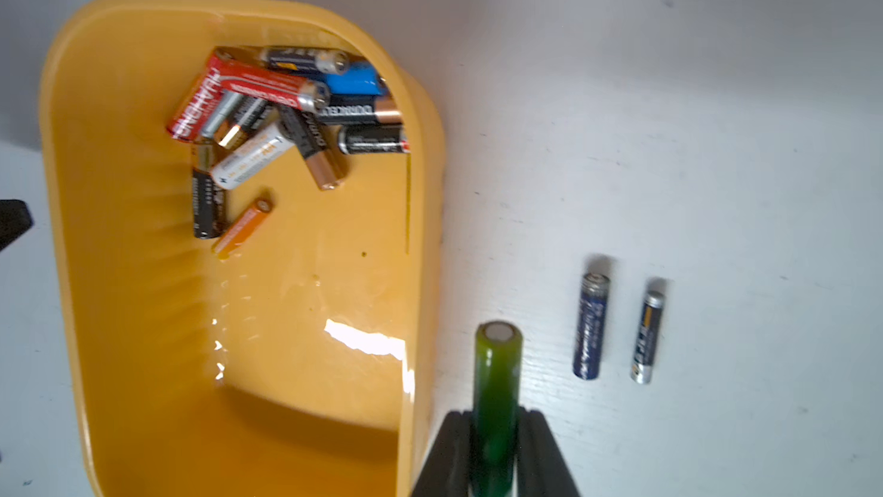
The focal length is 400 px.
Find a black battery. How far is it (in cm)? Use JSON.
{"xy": [652, 300], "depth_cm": 18.7}
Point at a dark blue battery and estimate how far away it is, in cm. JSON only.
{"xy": [597, 285], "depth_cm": 18.7}
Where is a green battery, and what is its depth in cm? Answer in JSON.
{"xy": [497, 335], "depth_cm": 8.1}
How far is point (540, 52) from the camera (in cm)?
18.4
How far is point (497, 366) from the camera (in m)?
0.081
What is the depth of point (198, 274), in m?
0.235
